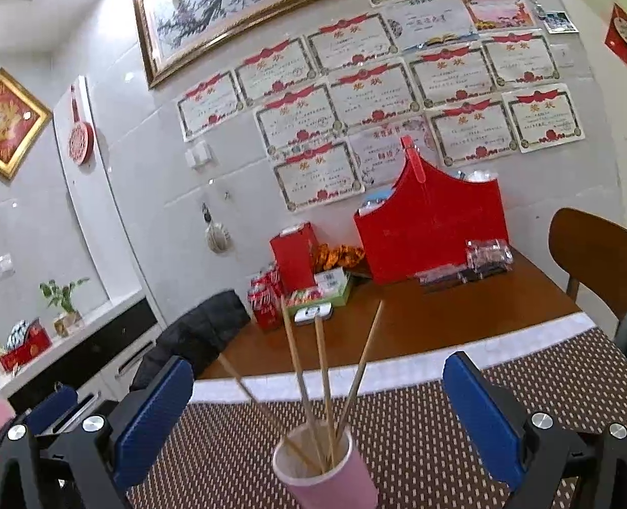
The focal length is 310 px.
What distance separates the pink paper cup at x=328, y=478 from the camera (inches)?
8.5 in
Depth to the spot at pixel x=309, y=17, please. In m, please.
0.848 m
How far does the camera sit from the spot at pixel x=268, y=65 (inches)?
37.0 in
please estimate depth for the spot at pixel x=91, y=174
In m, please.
1.247 m
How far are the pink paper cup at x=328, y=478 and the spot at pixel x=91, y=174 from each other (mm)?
1631 mm
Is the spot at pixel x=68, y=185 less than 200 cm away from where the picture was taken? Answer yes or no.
yes
